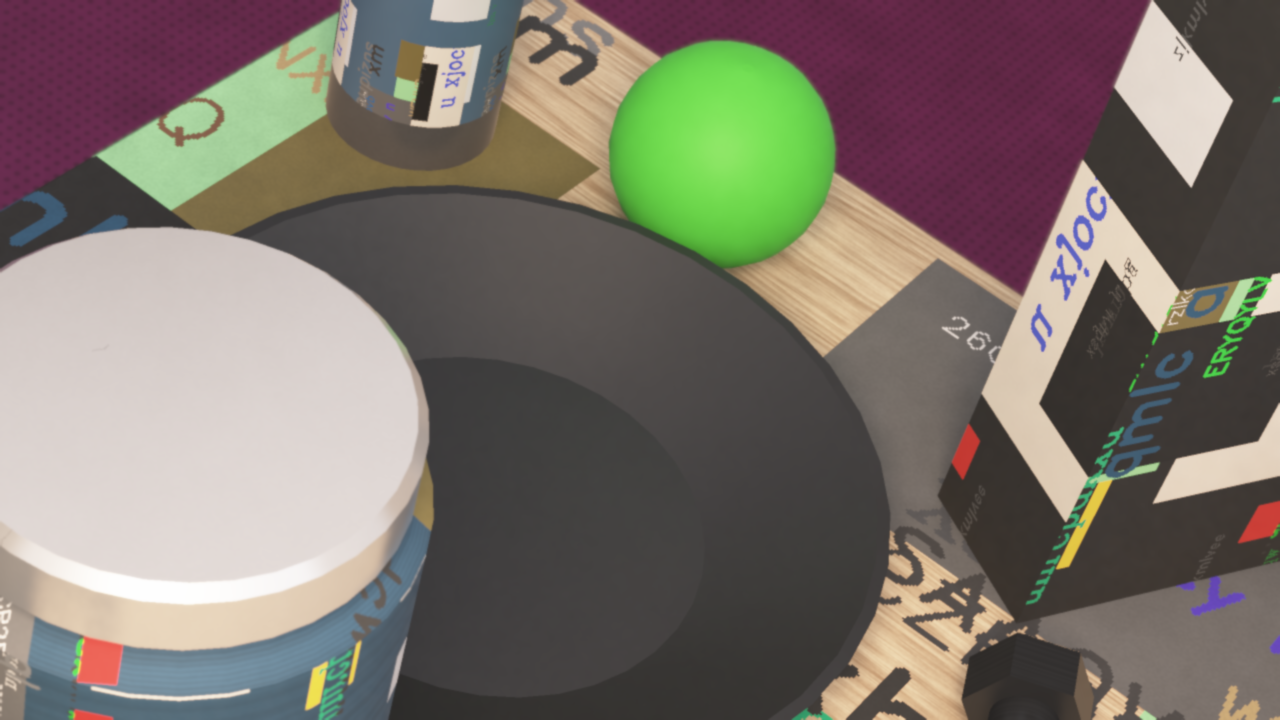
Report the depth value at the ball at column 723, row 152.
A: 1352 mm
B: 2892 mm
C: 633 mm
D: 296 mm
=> C
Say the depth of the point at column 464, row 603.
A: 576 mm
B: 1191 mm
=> A
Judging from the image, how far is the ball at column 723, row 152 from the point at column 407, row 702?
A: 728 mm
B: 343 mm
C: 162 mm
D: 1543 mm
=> C
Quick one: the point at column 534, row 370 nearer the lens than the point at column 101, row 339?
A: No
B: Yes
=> A
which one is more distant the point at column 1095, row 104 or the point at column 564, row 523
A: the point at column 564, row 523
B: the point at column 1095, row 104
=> B
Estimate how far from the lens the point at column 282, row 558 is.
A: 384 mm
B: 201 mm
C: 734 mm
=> A
